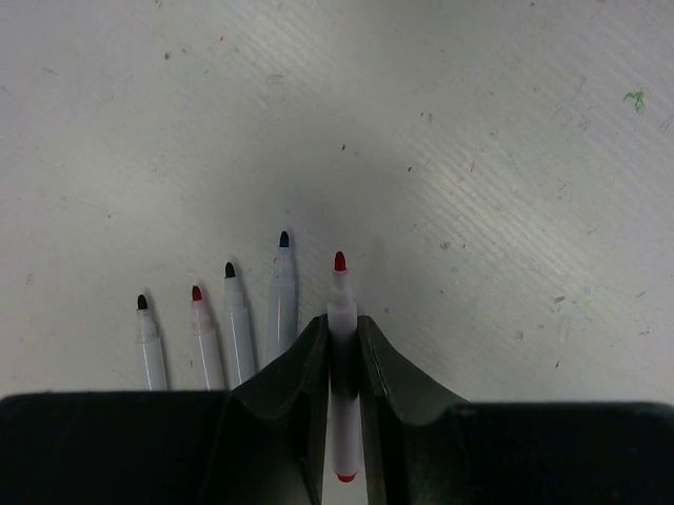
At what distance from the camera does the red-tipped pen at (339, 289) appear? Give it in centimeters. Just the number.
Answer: 14.5
